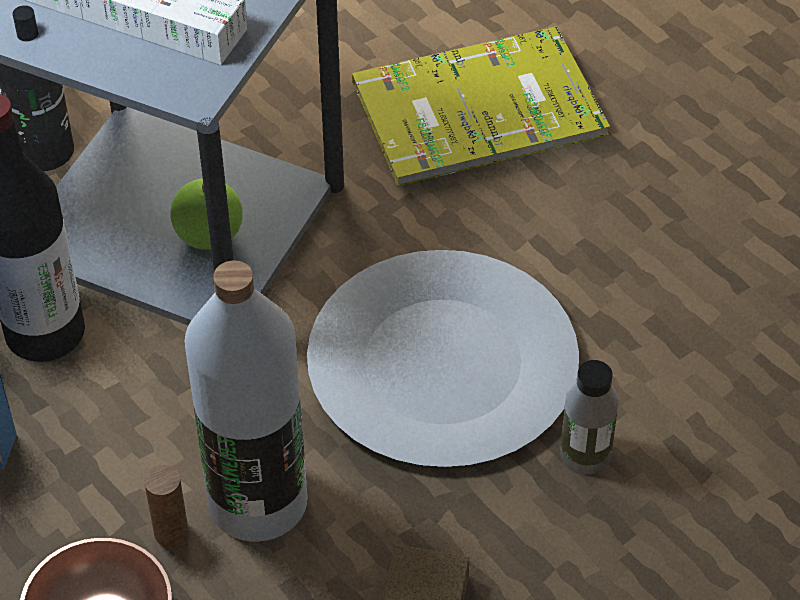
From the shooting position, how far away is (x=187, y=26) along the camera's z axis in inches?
65.94

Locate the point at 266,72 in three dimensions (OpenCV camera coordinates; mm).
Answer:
(-141, -240, 2103)

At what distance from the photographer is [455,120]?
203.9 centimetres

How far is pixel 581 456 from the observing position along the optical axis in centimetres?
176.1

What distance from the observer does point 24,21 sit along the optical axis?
1695mm

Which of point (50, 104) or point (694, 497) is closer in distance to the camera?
point (694, 497)

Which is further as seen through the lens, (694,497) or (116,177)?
(116,177)

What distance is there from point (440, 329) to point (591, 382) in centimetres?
22.6

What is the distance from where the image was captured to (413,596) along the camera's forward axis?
1668mm

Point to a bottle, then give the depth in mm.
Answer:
(247, 408), 1586 mm

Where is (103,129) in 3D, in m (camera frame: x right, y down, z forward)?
(-0.303, -0.174, 2.037)

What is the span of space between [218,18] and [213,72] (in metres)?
0.046

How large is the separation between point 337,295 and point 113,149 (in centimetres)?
30.1

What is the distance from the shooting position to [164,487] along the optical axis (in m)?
1.677

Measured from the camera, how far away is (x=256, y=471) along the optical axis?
165.6 cm

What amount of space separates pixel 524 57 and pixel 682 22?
0.610 ft

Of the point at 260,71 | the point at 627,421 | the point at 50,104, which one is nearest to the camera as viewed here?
the point at 627,421

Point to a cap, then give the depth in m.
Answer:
(25,23), 1.697 m

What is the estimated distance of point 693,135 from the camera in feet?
6.700
